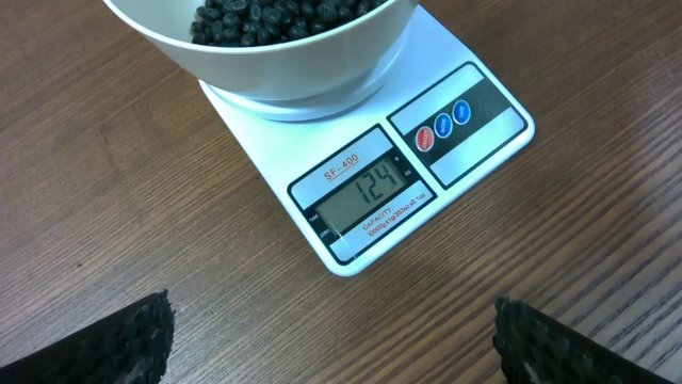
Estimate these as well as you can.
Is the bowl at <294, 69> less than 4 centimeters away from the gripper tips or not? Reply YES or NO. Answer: NO
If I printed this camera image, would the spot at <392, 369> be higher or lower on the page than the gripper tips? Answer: lower
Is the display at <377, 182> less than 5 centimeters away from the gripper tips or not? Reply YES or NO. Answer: NO
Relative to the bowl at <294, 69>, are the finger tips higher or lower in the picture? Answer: lower
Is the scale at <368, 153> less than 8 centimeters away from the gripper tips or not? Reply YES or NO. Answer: NO
